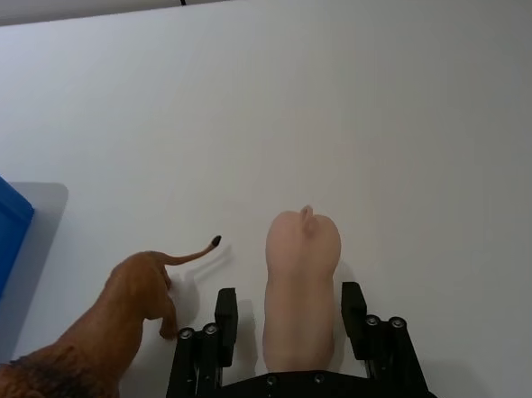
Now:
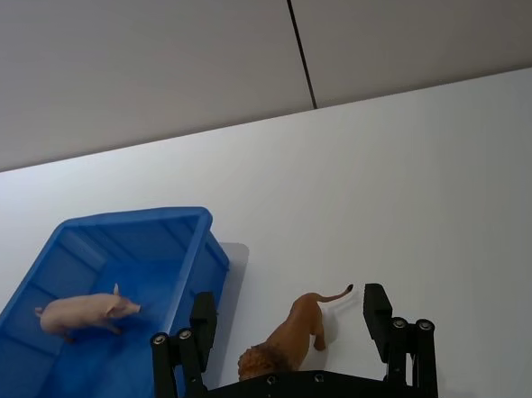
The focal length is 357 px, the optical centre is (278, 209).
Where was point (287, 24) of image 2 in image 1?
out of view
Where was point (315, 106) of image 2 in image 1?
[182, 2]
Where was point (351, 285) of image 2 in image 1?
[218, 238]
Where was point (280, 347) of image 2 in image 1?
[75, 353]
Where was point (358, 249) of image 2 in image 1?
[231, 187]
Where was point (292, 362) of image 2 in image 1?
[95, 378]
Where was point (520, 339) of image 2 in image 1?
[442, 296]
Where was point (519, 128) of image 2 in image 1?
[431, 39]
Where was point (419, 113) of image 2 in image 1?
[316, 16]
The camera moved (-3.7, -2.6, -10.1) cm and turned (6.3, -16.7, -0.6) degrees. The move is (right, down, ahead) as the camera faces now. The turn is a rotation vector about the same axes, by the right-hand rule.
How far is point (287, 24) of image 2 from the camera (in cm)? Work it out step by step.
Match in image 1: out of view, so can't triangulate
Estimated depth: about 41.2 cm
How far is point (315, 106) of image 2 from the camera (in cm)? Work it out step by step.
Match in image 1: (182, 2)
Lens distortion: small
With the camera's turn undone = (182, 2) rotated by (-6.3, 16.7, 0.6) degrees = (292, 57)
Parallax in y = 57 - 106 = -49 px
Pixels from centre = 57 - 209 = -152 px
Depth = (focal length * move down - pixels from centre * move ahead) / parallax = (357 * (-2.6) - (-152) * (-10.1)) / (-49) = (-928.2 - 1535.2) / (-49) = -2463.4 / (-49) = 50.3 cm
